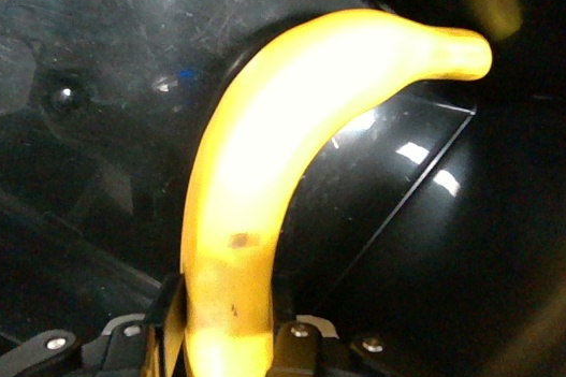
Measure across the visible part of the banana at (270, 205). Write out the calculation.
Physical span ≈ 13.6 cm
Endpoints: (185, 330), (399, 17)
Apparent span = sqrt((399 - 185)^2 + (330 - 17)^2) = 379 px
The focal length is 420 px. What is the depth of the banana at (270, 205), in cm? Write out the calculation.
Distance from the camera = focal length * physical span / apparent span = 420 * 13.6 / 379 = 15.1 cm
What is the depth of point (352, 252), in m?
0.202
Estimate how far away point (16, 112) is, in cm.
16.8
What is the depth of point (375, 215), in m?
0.199
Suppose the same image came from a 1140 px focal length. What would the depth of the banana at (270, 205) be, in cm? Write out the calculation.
Distance from the camera = focal length * physical span / apparent span = 1140 * 13.6 / 379 = 40.9 cm
